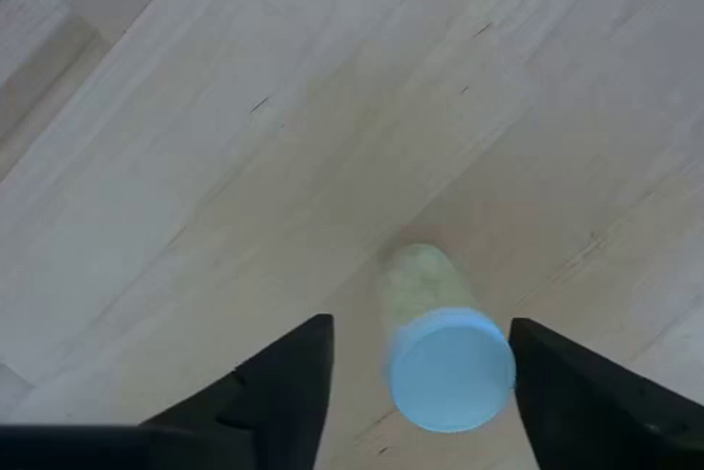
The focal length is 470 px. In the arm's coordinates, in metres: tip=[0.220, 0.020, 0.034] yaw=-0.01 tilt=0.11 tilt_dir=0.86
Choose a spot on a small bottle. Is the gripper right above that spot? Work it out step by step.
Small bottle: pixel (452, 361)
Spot straight below the gripper: (424, 339)
Error right in the image: about 0.003 m
Error up in the image: about 0.003 m
Image right, in the arm's axes = (cos(yaw), sin(yaw)) = (cos(-0.01), sin(-0.01)) = (1.000, -0.010)
Image up, in the arm's axes = (-sin(yaw), cos(yaw)) = (0.010, 1.000)
Move = error right * image right + error up * image up = 0.003 * (1.000, -0.010) + 0.003 * (0.010, 1.000) = (0.003, 0.003) m
Goal = tip + move = (0.220, 0.020) + (0.003, 0.003) = (0.223, 0.023) m
Length of the move = sqrt(0.003^2 + 0.003^2) = 0.004 m
Lined up (within 0.02 m)? 0.004 < 0.02, so yes
